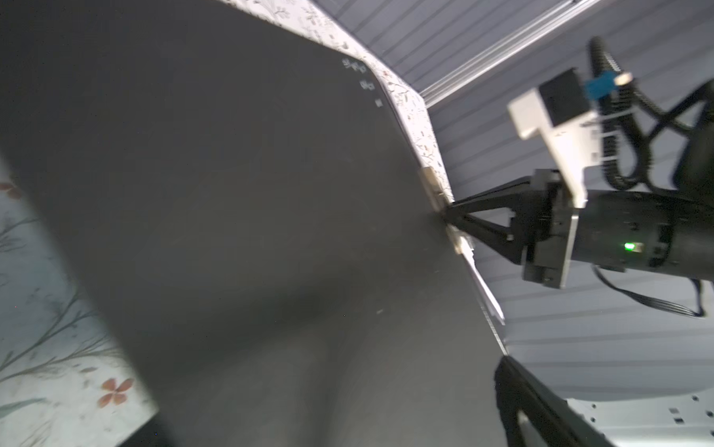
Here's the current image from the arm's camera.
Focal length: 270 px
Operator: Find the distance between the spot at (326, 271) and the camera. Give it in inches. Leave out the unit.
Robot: 4.7
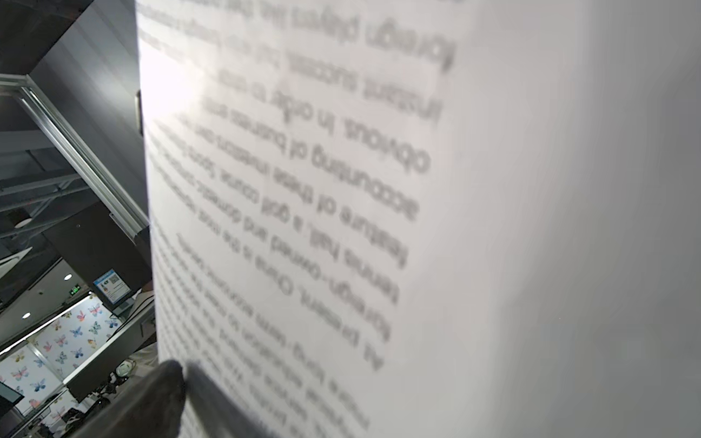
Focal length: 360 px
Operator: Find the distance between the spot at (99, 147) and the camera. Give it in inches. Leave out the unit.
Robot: 32.0
